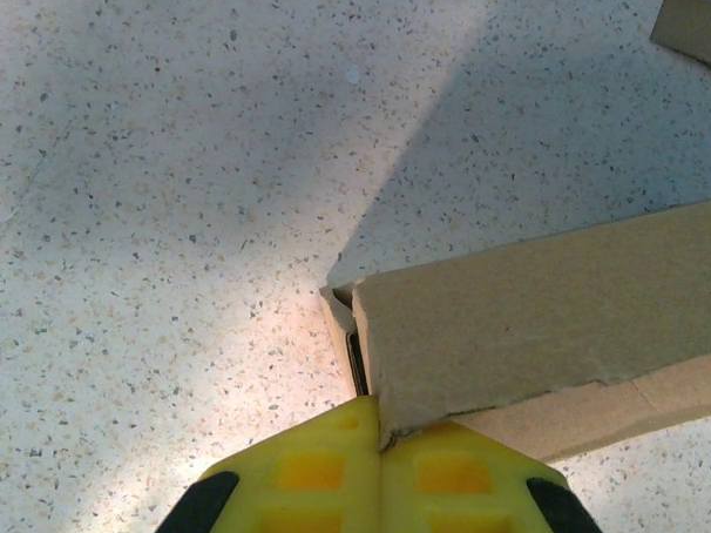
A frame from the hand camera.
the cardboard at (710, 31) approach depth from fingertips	9 in.
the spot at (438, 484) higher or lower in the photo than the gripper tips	Lower.
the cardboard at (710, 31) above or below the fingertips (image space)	Above.
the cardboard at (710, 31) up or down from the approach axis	Up.
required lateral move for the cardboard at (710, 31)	Right.
